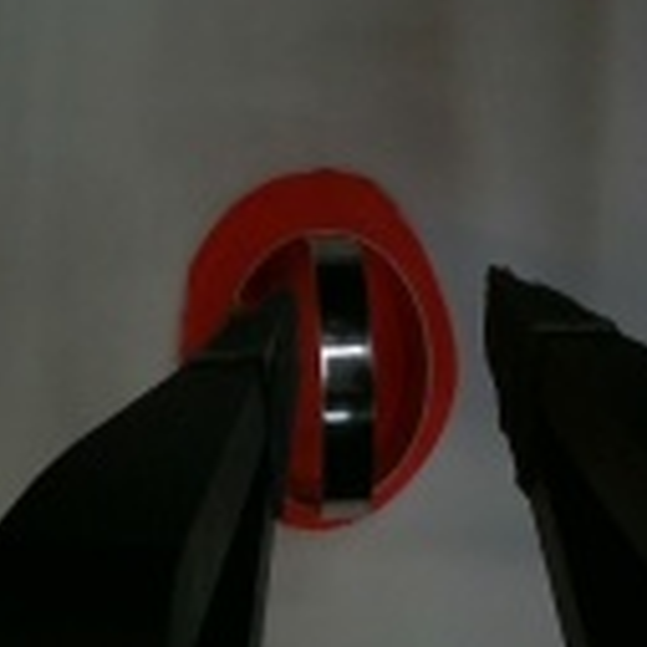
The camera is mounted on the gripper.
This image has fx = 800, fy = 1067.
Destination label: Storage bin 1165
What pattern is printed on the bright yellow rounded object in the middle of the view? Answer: It's red, not yellow, and no printed pattern is visible.
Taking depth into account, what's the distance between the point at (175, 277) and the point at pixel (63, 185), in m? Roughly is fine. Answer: 0.04m
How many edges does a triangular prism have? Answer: Nine
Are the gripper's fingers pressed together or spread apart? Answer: Spread apart
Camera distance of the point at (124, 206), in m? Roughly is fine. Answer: 0.25m
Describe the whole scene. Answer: A rounded red object with a shiny metallic strip running across its middle sits against a plain greyish surface. Two dark gripper fingers reach in from the lower left and right, the left one overlapping the red object. The picture is dim and a little blurry.
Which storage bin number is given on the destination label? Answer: Bin 1165
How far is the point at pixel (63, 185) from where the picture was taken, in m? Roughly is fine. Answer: 0.25m
